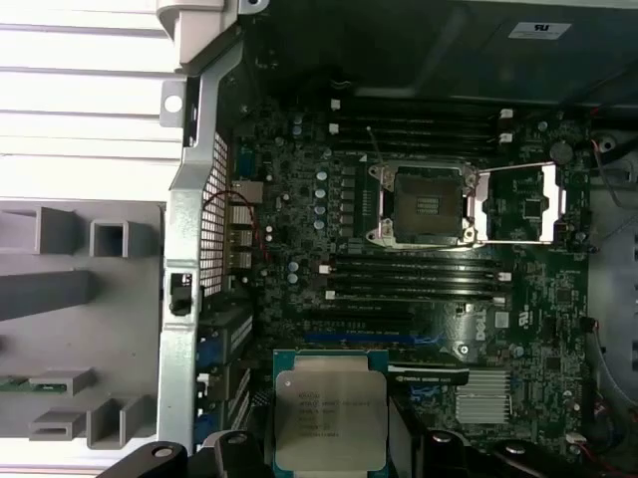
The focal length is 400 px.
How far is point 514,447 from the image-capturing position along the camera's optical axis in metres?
0.102

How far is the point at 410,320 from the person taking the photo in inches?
13.17

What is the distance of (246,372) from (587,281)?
0.299 metres

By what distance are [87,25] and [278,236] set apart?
26.6 cm

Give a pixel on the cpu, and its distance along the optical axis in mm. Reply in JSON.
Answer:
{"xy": [329, 418], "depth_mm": 145}

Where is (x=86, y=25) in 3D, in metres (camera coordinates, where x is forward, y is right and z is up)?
(0.358, -0.215, 0.201)

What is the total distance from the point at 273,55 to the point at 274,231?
135 mm

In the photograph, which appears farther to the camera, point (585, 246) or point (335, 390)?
point (585, 246)

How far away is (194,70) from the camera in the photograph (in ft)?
0.657

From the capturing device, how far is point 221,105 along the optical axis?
0.242m

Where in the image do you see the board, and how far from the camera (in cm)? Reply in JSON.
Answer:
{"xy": [538, 328], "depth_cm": 33.7}

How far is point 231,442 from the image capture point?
4.09 inches

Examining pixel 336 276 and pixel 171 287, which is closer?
pixel 171 287

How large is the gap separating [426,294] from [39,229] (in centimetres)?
31.9

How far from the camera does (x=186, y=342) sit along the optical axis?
0.184m

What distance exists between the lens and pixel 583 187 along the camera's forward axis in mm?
342

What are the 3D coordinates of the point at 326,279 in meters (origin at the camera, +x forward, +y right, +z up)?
(0.319, 0.005, -0.028)

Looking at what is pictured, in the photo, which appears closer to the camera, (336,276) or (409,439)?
(409,439)

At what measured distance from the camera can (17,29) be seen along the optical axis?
0.358 metres
